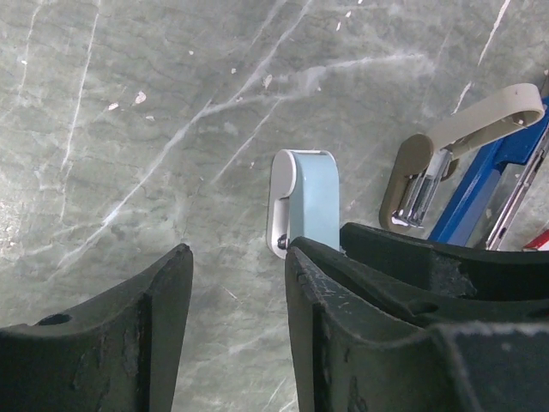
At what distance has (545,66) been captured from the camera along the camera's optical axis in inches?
11.46

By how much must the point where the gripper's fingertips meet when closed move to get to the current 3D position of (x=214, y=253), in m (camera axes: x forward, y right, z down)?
(0.062, -0.020, 0.009)

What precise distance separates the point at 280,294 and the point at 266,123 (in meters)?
0.11

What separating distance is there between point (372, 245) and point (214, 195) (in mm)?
87

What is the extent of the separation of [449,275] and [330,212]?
6.1 centimetres

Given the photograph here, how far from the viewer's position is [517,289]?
0.14 m

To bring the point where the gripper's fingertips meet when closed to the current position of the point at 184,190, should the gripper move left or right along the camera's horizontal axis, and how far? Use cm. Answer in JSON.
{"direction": "left", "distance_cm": 3.3}

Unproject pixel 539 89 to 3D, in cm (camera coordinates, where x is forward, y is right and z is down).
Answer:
(29.5, 20.3, -8.9)

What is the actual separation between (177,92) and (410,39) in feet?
0.49

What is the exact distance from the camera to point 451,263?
159 mm

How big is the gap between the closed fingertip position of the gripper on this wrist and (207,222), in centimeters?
6.0

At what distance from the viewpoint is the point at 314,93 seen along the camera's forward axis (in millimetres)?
212

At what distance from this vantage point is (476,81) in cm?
26.5

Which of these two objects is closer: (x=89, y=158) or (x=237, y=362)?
(x=89, y=158)

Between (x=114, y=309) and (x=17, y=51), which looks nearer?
(x=114, y=309)

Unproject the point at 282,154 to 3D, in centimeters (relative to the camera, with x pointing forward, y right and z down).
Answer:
(20.0, 0.4, -2.7)

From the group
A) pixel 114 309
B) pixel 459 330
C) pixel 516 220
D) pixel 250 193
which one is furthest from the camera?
pixel 516 220

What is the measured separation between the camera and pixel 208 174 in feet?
0.65

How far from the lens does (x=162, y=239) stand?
0.640 ft

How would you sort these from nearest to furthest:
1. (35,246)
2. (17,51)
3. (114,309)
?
(114,309), (17,51), (35,246)

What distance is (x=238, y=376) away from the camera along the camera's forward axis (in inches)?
9.47

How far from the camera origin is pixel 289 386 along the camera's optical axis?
0.858ft

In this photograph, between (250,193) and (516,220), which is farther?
(516,220)

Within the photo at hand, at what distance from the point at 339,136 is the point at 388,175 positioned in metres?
0.05

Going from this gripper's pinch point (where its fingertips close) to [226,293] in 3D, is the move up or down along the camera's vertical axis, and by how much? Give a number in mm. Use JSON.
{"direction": "down", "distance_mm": 34}

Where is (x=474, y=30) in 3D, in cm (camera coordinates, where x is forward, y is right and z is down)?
(25.2, 13.3, -11.6)

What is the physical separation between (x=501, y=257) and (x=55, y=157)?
0.638ft
